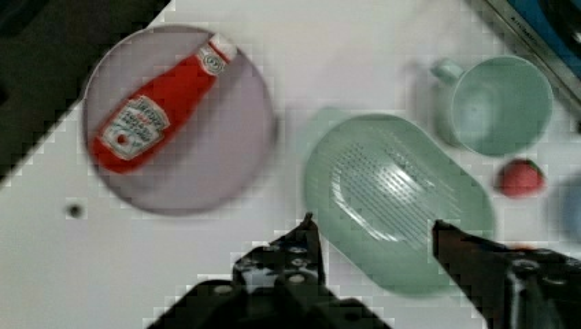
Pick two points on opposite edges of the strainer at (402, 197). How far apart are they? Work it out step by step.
True size ≈ 18.6 cm
Endpoints: (348, 257), (443, 153)
Size in pixels = sqrt((443 - 348)^2 + (257 - 153)^2) = 141 px
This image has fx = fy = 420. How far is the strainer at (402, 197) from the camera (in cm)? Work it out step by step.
Depth = focal length * true size / size in pixels = 420 * 18.6 / 141 = 55.4 cm
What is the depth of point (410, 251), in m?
0.565
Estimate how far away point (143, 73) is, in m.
0.538
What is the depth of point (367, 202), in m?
0.570
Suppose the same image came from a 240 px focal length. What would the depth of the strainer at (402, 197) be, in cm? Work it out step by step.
Depth = focal length * true size / size in pixels = 240 * 18.6 / 141 = 31.7 cm
